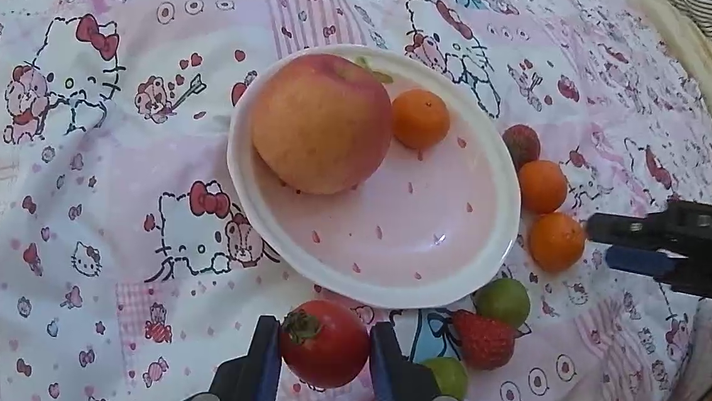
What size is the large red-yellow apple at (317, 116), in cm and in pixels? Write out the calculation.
Real size ≈ 7.6 cm
Edge pixels: (279, 70), (368, 177)
Apparent size = √((368 - 279)² + (177 - 70)²) = 139 px
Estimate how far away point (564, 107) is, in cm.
31.7
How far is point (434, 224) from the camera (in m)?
0.255
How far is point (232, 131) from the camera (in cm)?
21.7
